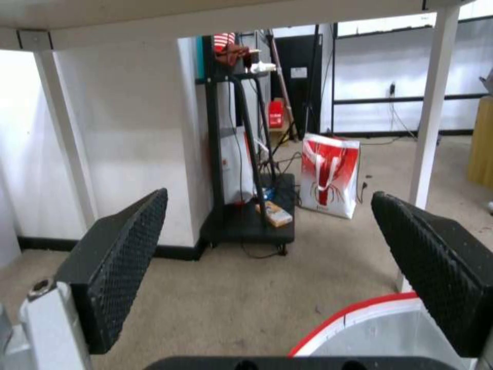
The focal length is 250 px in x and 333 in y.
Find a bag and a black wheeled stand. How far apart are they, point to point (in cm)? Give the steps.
Bag: pixel (329, 160), depth ≈ 123.5 cm
Black wheeled stand: pixel (230, 222), depth ≈ 112.8 cm
Difference in the image plane ≈ 52.8 cm
Depth difference = 123.5 - 112.8 = 10.7 cm
Distance = sqrt(difference in the image plane^2 + depth difference^2) = sqrt(52.8^2 + 10.7^2) = 53.9 cm
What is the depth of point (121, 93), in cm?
90.9
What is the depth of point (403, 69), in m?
2.515
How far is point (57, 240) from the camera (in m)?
1.145
